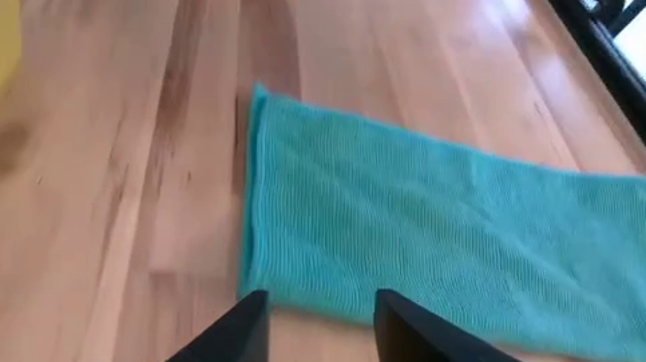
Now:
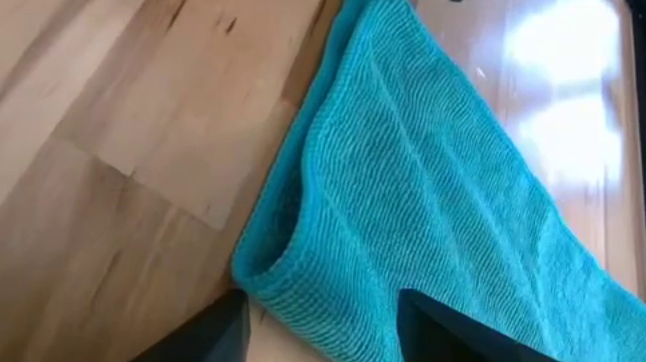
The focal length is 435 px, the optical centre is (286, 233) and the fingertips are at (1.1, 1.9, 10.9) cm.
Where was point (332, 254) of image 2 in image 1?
[286, 259]
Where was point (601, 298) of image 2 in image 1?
[568, 190]
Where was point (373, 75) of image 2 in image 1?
[281, 149]
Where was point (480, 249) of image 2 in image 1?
[413, 209]
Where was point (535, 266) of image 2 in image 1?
[477, 198]
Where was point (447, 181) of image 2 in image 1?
[368, 181]
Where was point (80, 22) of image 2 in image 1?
[120, 214]
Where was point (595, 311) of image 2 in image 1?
[567, 202]
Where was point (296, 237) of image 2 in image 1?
[255, 261]
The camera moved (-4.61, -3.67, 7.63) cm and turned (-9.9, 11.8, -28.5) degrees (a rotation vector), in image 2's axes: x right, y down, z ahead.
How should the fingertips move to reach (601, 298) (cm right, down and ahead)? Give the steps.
Same point in image 1: (568, 190)
Lens distortion: small
Without the rotation = (568, 190) rotated by (9.9, -11.8, 28.5) degrees = (464, 231)
Shift in x = 464 − 601 = -137 px
Pixels from centre = 464 − 286 = 178 px
Depth = (focal length × move right − pixels from centre × move ahead) ÷ shift = (435 × (-4.61) − 178 × 7.63) ÷ (-137) = (-2005.35 − 1358.14) ÷ (-137) = -3363.49 ÷ (-137) = 24.6 cm
Right of the camera ≈ 18.1 cm
Down from the camera ≈ 3.7 cm
Offset = (right, down, depth) − fingertips = (18.1, 3.7, 24.6) − (1.1, 1.9, 10.9) = (17.0, 1.8, 13.7) cm
Between the fingers? no
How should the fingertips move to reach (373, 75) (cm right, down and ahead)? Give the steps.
Same point in image 1: (281, 149)
Lens distortion: small
Without the rotation = (281, 149) rotated by (9.9, -11.8, 28.5) degrees = (254, 54)
Shift in x = 254 − 373 = -119 px
Pixels from centre = 254 − 286 = -32 px
Depth = (focal length × move right − pixels from centre × move ahead) ÷ shift = (435 × (-4.61) − (-32) × 7.63) ÷ (-119) = (-2005.35 − (-244.16)) ÷ (-119) = -1761.19 ÷ (-119) = 14.8 cm
Right of the camera = (x − centre x) × depth ÷ focal length = (373 − 286) × 14.8 ÷ 435 = 3.0 cm
Down from the camera = (y − centre y) × depth ÷ focal length = (75 − 233) × 14.8 ÷ 435 = -5.4 cm
Offset = (right, down, depth) − fingertips = (3.0, -5.4, 14.8) − (1.1, 1.9, 10.9) = (1.9, -7.3, 3.9) cm
Between the fingers? no
